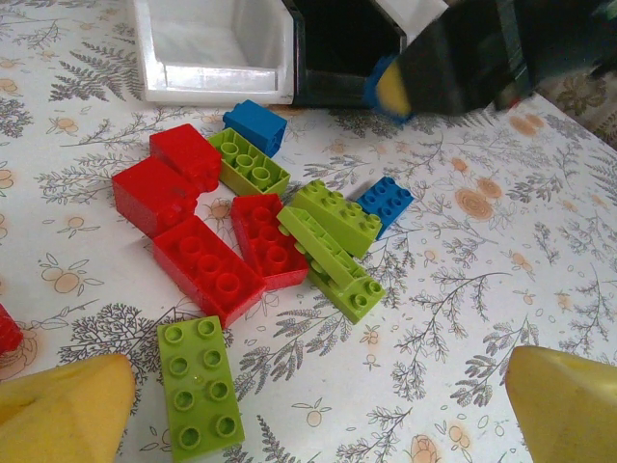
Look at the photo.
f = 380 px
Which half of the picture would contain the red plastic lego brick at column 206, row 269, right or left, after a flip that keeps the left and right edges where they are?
left

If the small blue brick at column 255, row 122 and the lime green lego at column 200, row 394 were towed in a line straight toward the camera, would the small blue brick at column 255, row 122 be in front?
no

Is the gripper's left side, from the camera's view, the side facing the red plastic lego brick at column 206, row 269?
yes

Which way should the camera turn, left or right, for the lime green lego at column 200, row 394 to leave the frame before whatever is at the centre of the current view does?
right

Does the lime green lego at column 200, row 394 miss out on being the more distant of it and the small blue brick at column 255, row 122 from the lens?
yes

